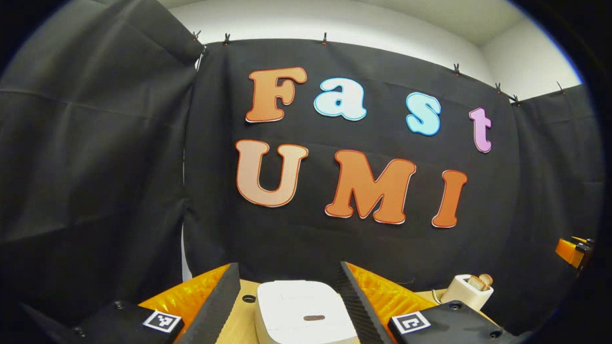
> Is it the spot at <301, 24> or the spot at <179, 65> that's closer to the camera?
The spot at <179, 65>.
> Let me check the distance from the spot at <301, 24> to the spot at <179, 65>.
735 mm.
> How far does the camera sit from the spot at <241, 81>?
933 mm.
> Where along the depth axis is the spot at <283, 142>, counting from the camera?
905 mm.
> Guess how far the spot at <360, 107> is from the lens.
889 mm.
> How far is the spot at <463, 224> from the spot at <241, 81>?
1372 mm.
> Depth to the spot at <463, 224>, please.
811 mm.
> Camera distance of the spot at <318, 242>?
868 mm.
